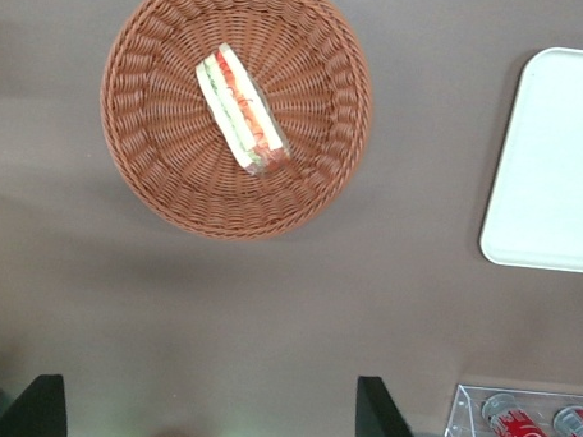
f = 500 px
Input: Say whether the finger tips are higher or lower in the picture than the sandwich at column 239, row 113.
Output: lower
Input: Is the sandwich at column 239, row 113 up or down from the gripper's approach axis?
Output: up
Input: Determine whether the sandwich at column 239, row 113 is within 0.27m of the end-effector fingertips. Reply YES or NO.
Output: NO
